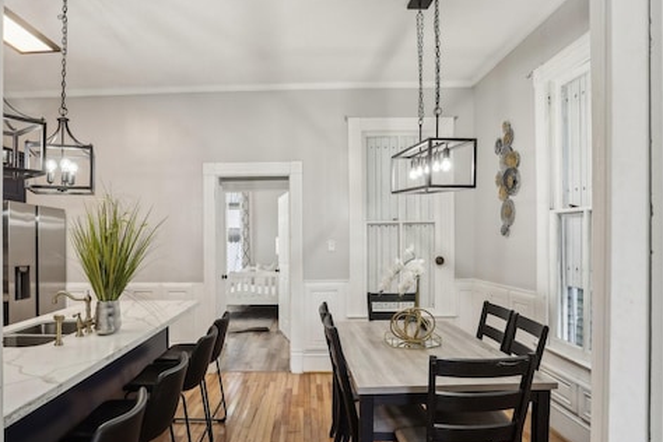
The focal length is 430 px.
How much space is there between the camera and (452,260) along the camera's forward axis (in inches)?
178

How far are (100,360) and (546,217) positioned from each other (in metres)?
2.95

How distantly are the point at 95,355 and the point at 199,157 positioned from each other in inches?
116

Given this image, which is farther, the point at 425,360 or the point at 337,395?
the point at 337,395

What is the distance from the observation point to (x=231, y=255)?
8885 millimetres

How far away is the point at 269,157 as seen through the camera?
445 cm

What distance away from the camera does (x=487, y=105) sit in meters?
4.24

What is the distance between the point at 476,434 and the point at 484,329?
1241 mm

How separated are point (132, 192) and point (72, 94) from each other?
1.19 metres

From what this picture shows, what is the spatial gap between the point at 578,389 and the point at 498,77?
2.60 m

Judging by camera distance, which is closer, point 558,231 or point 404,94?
point 558,231

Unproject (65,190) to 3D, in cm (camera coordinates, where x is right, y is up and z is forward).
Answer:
(-163, 18, 251)

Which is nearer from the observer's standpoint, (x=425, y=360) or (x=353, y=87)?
(x=425, y=360)

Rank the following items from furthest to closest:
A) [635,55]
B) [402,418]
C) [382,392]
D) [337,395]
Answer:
[337,395] > [402,418] > [382,392] > [635,55]

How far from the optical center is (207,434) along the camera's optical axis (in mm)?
2837

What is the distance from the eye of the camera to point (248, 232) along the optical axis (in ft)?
29.3

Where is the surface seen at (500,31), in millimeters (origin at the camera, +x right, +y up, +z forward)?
(1271, 1441, 3536)

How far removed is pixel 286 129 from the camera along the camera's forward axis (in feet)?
14.7

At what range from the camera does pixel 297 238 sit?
4396 mm

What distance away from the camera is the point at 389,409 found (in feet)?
7.24

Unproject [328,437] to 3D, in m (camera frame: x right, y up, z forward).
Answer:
(-0.03, -1.46, 2.86)

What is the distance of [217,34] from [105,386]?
8.64 ft

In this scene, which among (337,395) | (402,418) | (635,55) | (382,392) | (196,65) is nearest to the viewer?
(635,55)
